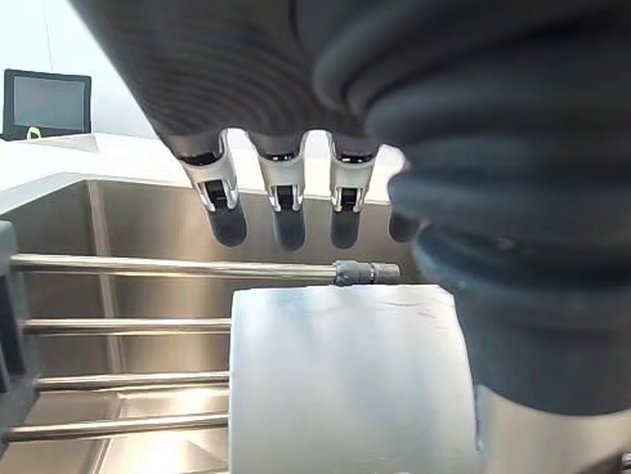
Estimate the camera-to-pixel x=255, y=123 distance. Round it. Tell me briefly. Somewhere near 9 cm.
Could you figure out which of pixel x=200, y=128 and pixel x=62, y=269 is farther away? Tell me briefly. pixel x=62, y=269
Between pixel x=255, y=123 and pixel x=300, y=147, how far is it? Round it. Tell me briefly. Looks like 8 cm.
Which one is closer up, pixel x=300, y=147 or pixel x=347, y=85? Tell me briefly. Pixel x=347, y=85 is nearer.
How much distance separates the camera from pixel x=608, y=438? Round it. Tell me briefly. Somewhere near 6 cm.
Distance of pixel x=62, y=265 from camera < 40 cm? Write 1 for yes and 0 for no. 1
